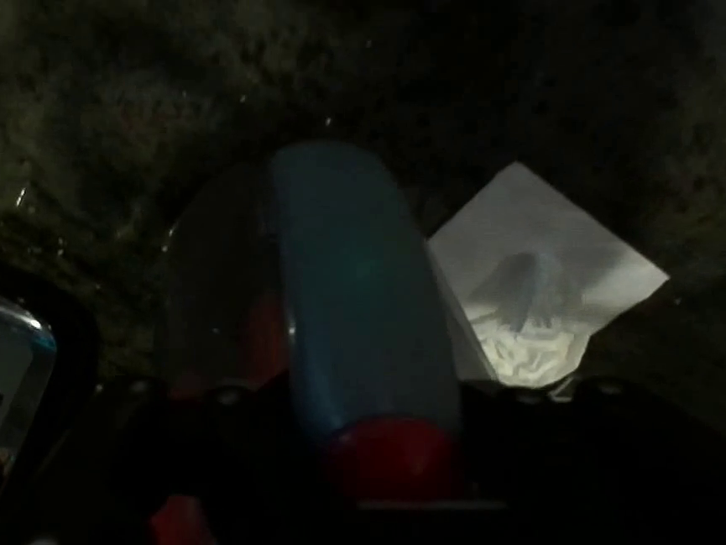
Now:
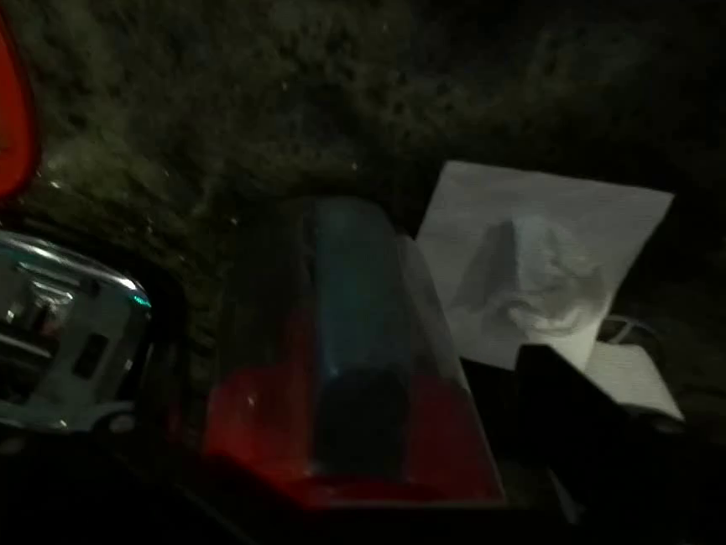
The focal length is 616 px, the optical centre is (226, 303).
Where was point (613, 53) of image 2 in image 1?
[606, 102]
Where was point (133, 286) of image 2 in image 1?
[37, 324]
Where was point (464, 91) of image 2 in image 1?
[445, 126]
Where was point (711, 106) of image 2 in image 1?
[689, 169]
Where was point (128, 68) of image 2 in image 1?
[47, 54]
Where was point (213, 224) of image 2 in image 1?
[140, 252]
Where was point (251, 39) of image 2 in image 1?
[207, 36]
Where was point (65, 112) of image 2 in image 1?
out of view
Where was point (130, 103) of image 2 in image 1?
[46, 98]
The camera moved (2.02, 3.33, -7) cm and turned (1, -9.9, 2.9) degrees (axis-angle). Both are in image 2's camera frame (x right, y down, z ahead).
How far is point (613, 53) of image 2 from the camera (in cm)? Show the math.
In image 1: (606, 102)
Lens distortion: small
With the camera's turn undone = (606, 102) rotated by (-1, 9.9, -2.9) degrees = (756, 63)
Shift in x = 756 - 613 = 143 px
Pixels from centre = 756 - 226 = 530 px
Depth = (focal length · move right - pixels from centre · move ahead) / shift = (616 · 2.02 - 530 · (-7)) / 143 = (1244.32 - (-3710)) / 143 = 4954.32 / 143 = 34.6 cm
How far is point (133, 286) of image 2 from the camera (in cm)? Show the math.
In image 1: (37, 324)
Lens distortion: small
With the camera's turn undone = (37, 324) rotated by (-1, 9.9, -2.9) degrees = (150, 340)
Shift in y = 340 - 286 = 54 px
Pixels from centre = 340 - 303 = 37 px
Depth = (focal length · move down - pixels from centre · move ahead) / shift = (616 · 3.33 - 37 · (-7)) / 54 = (2051.28 - (-259)) / 54 = 2310.28 / 54 = 42.8 cm
